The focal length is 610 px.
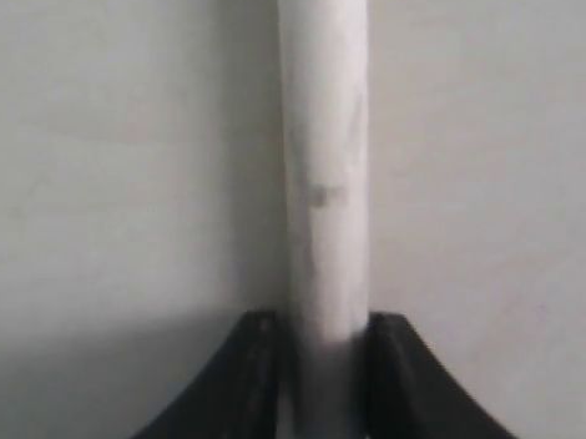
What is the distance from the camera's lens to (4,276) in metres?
0.124

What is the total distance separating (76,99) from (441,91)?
0.066m

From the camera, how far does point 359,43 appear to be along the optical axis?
98mm

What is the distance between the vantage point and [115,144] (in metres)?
0.115

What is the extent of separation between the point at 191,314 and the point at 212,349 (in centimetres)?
2.7

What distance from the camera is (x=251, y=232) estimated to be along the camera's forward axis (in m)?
0.119

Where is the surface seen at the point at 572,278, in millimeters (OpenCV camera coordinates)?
(54, 12, 118)

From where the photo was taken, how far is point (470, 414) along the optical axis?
3.28 inches

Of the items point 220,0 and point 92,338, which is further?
point 92,338

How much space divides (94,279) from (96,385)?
24 millimetres

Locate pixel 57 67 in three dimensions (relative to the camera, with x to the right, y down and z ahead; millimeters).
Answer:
(-42, -27, 111)

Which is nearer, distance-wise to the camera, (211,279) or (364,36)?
(364,36)

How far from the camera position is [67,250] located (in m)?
0.122

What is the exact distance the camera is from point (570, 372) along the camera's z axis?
124 millimetres

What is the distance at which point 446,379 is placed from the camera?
93 millimetres

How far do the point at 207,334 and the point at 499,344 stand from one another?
5.9 cm

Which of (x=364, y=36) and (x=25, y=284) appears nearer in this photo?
(x=364, y=36)

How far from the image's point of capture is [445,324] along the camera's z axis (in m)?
0.123

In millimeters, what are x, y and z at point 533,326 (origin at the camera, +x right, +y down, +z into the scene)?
(48, 21, 122)

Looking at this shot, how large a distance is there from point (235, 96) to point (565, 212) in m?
0.065

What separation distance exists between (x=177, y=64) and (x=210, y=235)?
0.107 feet
